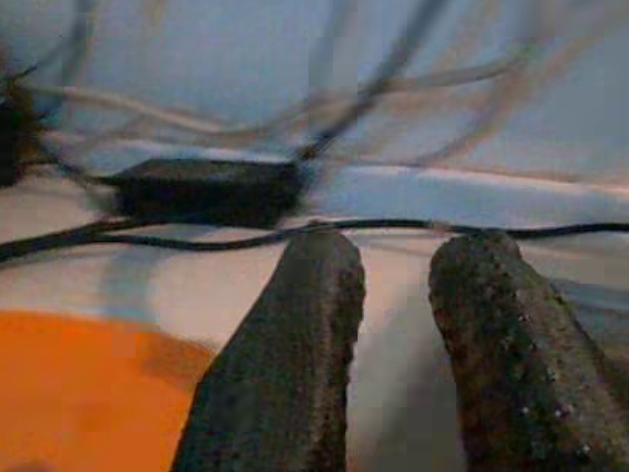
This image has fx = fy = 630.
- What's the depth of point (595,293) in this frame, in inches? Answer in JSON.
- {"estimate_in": 12.0}
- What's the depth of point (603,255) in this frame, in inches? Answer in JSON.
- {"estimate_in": 13.5}
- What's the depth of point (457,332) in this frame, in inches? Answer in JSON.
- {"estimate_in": 3.4}
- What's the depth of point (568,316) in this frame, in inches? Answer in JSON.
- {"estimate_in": 3.0}
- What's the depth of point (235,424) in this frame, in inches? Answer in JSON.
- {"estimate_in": 2.5}
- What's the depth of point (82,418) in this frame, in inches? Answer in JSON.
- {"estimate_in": 9.5}
